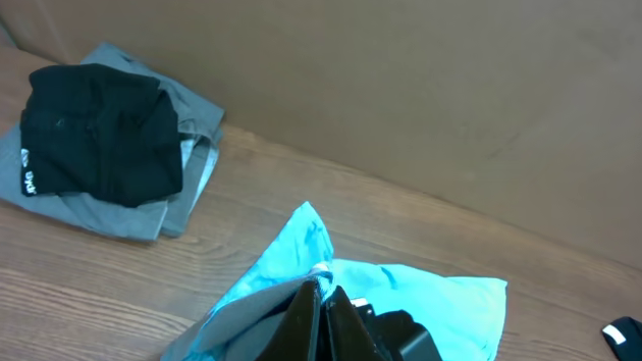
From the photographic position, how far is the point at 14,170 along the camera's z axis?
45.4cm

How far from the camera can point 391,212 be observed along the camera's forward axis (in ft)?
2.302

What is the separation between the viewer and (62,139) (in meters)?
0.456

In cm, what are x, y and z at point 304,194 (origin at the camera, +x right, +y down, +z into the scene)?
(-3.3, 2.7, 65.9)

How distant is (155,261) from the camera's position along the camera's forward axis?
1.676 ft

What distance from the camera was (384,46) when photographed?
47.6 centimetres

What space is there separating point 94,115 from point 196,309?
320 millimetres

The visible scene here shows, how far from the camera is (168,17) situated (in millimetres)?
502

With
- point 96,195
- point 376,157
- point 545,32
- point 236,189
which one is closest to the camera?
point 545,32

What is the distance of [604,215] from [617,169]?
164mm

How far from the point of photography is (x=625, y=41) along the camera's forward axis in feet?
1.345

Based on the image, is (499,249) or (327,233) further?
(499,249)

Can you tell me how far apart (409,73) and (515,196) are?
39.8 cm

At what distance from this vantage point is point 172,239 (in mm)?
536

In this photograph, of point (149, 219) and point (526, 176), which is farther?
point (526, 176)

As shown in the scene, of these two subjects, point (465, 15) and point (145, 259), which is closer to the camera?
point (465, 15)

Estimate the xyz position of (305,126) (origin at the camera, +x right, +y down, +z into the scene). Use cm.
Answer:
(-3.1, -10.5, 65.0)

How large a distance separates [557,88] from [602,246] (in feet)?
1.811

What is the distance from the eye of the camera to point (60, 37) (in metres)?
0.574

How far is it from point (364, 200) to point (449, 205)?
220 millimetres

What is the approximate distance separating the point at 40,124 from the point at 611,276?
1207 millimetres

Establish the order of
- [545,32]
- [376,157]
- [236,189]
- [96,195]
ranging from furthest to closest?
[376,157] > [236,189] > [96,195] > [545,32]

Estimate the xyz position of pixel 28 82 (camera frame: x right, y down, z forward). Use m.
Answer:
(-0.529, -0.178, 0.598)
